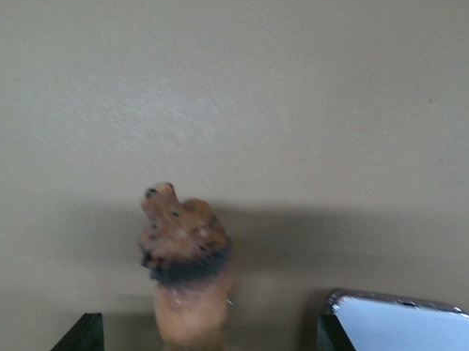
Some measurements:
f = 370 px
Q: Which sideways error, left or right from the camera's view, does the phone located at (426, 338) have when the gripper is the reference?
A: Right.
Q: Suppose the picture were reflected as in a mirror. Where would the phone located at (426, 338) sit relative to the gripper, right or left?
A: Left.
